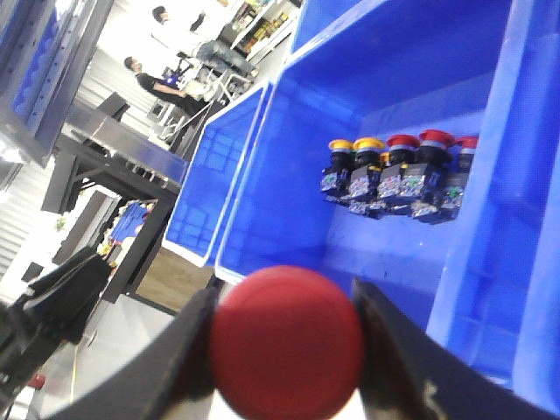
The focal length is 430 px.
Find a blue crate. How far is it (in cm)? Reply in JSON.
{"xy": [208, 192], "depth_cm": 107.5}
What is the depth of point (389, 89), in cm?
59.0
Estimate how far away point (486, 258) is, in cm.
24.0
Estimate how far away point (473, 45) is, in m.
0.444
